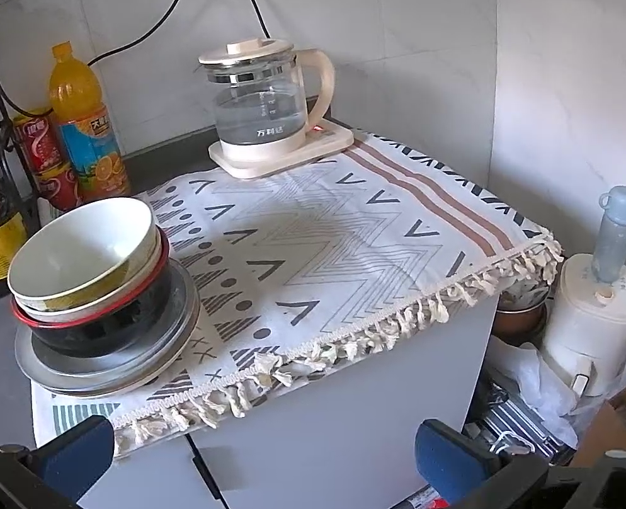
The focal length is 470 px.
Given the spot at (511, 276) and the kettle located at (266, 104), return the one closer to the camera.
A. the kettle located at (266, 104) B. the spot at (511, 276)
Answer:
B.
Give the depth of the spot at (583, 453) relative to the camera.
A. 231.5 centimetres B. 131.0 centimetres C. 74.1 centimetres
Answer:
C.
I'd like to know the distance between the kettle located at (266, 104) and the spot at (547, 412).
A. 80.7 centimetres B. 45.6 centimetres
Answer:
A.
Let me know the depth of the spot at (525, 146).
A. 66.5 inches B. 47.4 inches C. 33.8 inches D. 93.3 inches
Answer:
B.
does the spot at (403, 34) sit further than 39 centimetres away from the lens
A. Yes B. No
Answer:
A.
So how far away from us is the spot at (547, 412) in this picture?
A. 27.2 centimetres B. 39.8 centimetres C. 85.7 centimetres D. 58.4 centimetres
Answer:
C.
